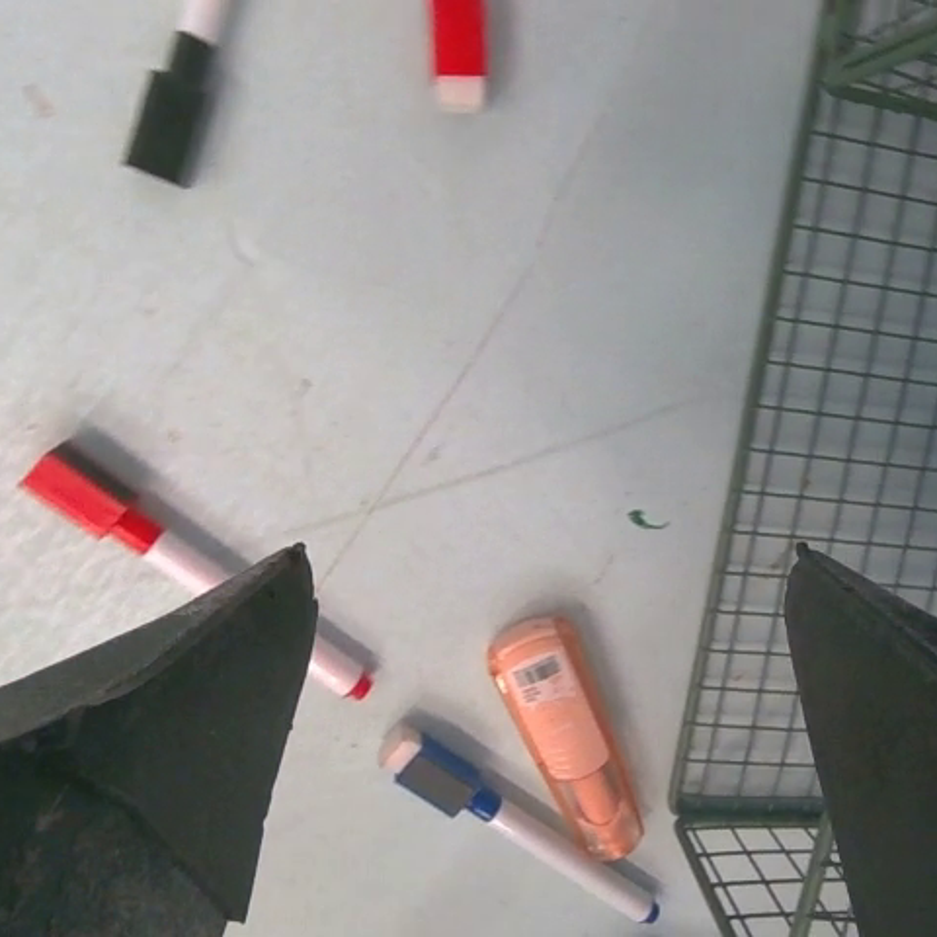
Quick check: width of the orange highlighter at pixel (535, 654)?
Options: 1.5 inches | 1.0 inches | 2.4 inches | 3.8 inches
1.0 inches

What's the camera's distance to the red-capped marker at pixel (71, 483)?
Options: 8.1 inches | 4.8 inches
8.1 inches

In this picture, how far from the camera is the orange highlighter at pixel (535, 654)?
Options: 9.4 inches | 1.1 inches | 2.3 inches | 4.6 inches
9.4 inches

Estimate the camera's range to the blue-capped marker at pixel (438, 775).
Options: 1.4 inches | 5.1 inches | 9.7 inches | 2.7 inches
9.7 inches

